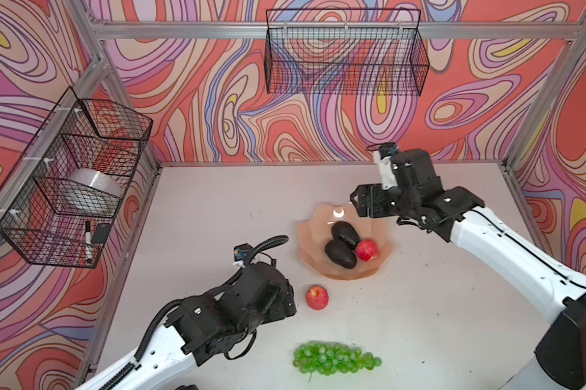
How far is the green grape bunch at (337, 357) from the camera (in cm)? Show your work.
Actual span ≈ 19.5 cm
Edge pixels: (294, 357), (380, 357)
Span in the image = 380 - 294 = 86 px
Focal length ≈ 370 px
Distance from the camera = focal length × actual span / span in the image = 370 × 19.5 / 86 = 83.9 cm
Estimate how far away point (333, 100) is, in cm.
110.8
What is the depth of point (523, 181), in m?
1.229
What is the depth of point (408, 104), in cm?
112.8
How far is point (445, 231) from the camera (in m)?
0.588
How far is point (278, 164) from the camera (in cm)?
128.9
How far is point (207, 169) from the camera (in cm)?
128.2
